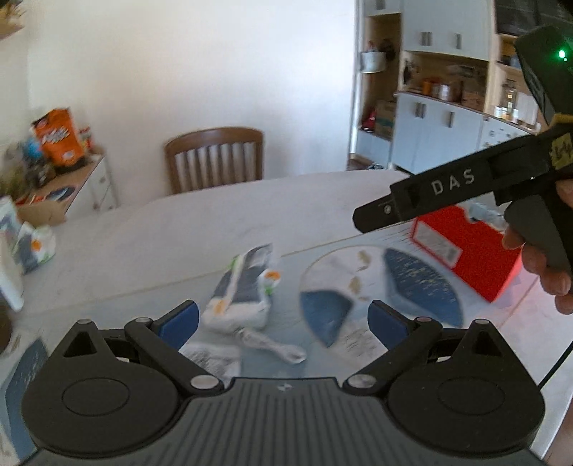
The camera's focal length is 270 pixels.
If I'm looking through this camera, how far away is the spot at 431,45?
169.3 cm
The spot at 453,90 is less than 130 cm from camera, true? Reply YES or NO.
NO
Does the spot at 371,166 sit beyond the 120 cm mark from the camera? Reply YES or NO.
YES
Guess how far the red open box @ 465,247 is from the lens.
36.5 cm
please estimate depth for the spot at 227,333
30.6 cm
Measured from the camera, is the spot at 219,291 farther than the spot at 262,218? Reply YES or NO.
NO
